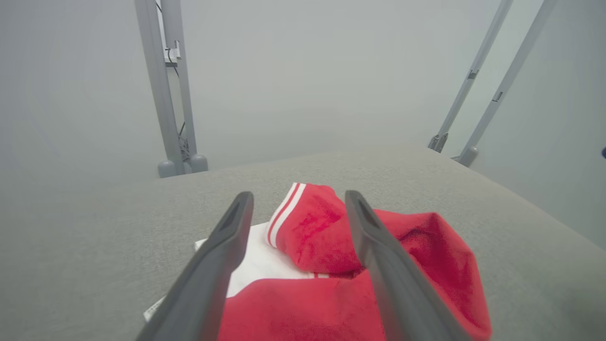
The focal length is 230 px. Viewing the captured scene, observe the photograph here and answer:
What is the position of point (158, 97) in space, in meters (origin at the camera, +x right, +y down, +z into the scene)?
(-0.298, -0.143, 0.479)

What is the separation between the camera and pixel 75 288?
0.568ft

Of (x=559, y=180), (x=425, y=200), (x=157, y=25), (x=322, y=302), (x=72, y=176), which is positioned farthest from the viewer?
(x=559, y=180)

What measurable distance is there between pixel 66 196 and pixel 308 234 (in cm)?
29.6

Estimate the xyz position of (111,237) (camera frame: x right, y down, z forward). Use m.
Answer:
(-0.184, 0.069, 0.219)

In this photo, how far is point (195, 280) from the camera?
63mm

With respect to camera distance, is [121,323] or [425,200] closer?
[121,323]

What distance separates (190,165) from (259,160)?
0.616 feet

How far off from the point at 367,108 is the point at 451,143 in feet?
1.823

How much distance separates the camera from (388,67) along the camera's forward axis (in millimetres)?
703

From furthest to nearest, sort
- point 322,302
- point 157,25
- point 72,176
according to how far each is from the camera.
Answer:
point 72,176 > point 157,25 > point 322,302

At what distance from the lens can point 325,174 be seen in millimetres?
374

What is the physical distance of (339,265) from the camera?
176mm

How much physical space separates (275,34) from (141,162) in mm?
424

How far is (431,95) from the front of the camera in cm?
86.5

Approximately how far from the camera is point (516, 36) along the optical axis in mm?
811

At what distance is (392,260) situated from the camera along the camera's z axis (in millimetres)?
66

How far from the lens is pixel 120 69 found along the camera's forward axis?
0.418 metres

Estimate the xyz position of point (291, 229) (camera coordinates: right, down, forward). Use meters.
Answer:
(-0.009, 0.055, 0.204)

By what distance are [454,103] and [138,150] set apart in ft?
3.551

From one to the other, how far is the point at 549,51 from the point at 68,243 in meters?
1.280

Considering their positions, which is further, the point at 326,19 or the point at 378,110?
the point at 378,110

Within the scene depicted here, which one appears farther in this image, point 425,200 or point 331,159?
point 331,159
